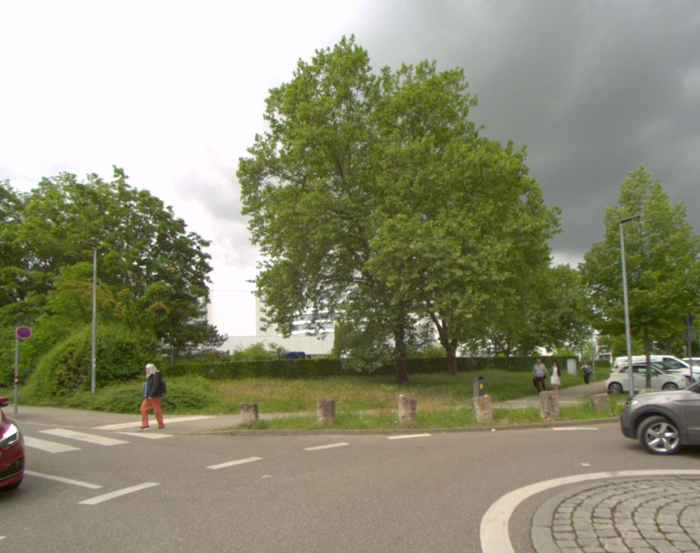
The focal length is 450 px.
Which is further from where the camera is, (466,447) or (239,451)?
(239,451)

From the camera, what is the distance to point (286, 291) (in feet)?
81.3

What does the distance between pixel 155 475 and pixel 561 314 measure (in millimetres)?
43752

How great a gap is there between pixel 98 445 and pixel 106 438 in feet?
3.66

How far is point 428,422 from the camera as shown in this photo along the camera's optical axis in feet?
34.0

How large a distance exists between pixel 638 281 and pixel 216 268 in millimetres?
28476

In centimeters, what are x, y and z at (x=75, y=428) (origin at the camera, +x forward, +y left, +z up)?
(1263, 763, -428)

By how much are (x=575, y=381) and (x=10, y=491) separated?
29.4 metres

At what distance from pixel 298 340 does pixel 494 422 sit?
56389 millimetres

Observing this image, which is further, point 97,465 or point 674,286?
point 674,286

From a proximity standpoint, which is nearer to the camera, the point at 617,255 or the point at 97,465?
the point at 97,465

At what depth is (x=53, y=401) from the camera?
766 inches

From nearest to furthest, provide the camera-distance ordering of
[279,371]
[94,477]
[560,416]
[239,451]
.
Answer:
[94,477] < [239,451] < [560,416] < [279,371]

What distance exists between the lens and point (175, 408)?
15327 millimetres

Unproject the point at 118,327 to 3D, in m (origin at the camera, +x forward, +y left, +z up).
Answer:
(19.88, 9.73, -2.31)

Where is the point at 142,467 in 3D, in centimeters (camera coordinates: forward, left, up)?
(759, 356, -330)

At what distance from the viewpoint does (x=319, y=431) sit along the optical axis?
10211mm

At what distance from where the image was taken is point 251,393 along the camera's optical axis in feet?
64.3

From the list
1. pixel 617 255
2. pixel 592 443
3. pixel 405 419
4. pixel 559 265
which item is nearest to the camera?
pixel 592 443

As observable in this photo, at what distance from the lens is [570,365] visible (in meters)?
37.6

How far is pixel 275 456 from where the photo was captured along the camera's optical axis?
8.25 metres

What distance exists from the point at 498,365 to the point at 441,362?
5.68 m

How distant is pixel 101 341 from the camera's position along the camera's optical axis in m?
18.6
